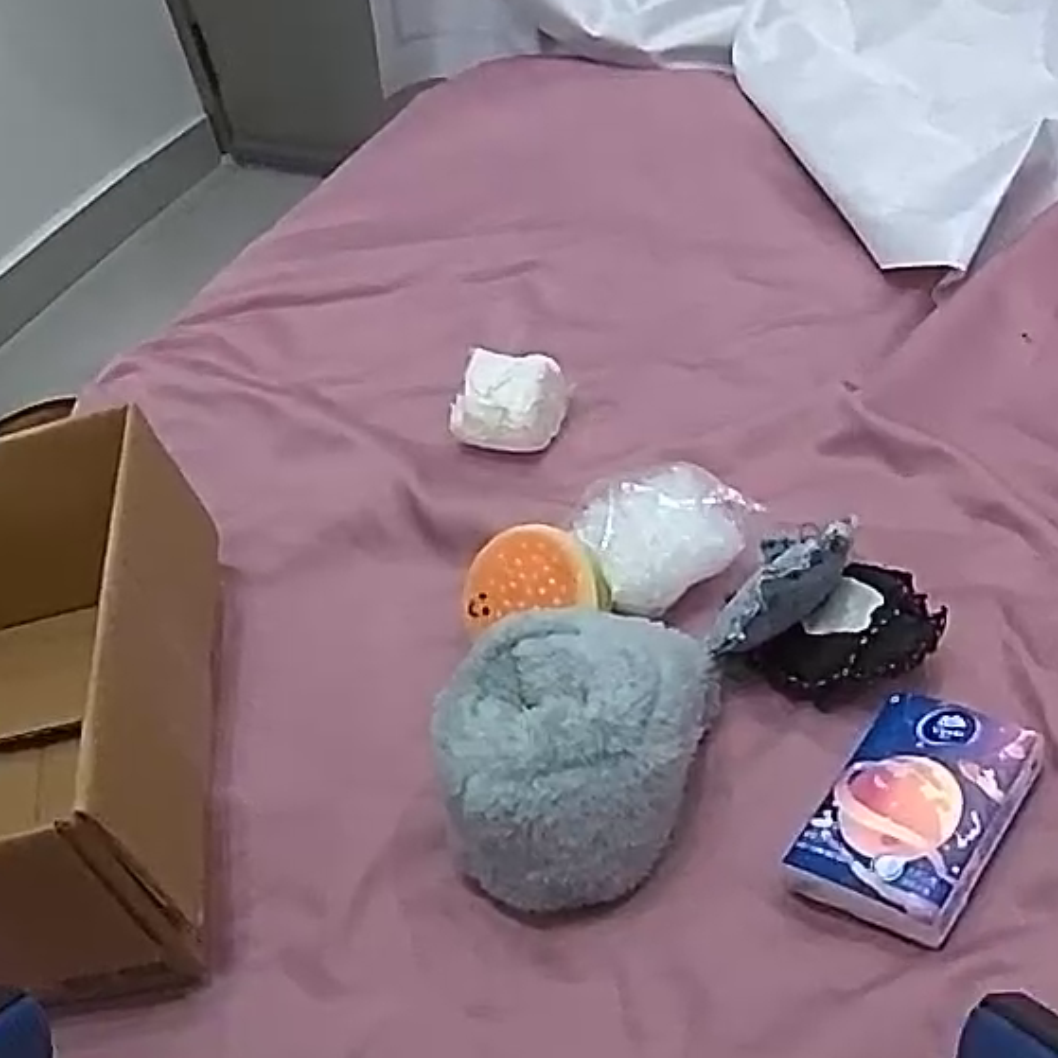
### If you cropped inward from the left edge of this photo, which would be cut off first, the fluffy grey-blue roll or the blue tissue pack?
the fluffy grey-blue roll

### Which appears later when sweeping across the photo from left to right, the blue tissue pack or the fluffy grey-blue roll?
the blue tissue pack

